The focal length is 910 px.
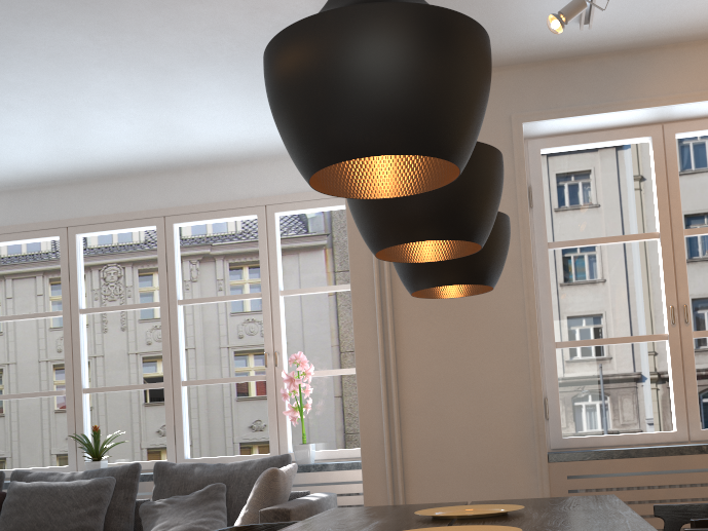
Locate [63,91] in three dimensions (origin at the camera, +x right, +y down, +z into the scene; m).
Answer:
(-1.47, -0.87, 4.77)

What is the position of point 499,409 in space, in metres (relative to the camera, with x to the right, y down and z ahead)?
(0.73, 0.72, 4.50)

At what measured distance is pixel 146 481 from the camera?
17.9 ft

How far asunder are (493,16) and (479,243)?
2.23 m

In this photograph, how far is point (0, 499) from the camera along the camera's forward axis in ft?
17.0

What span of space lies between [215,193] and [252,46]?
5.84 ft

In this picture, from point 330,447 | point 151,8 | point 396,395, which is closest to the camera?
point 151,8

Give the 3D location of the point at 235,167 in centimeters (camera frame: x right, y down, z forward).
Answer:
(-76, -62, 602)

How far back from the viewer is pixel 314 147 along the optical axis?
61.8 inches

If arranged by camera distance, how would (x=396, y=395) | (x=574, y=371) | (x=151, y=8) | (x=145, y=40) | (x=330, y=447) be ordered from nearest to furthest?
(x=151, y=8)
(x=145, y=40)
(x=396, y=395)
(x=574, y=371)
(x=330, y=447)

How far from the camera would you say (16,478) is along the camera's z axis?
5.32 metres

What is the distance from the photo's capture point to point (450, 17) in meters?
1.54

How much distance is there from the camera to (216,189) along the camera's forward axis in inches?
237

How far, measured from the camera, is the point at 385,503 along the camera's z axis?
4.52m

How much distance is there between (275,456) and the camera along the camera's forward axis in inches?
200

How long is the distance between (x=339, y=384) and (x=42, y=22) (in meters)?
56.2

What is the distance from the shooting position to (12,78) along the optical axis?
4574mm

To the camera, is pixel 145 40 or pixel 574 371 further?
pixel 574 371

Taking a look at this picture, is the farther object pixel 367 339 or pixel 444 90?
pixel 367 339

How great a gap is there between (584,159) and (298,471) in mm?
52866

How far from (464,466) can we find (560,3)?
86.6 inches

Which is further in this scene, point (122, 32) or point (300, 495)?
point (300, 495)

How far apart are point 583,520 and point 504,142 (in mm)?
2613
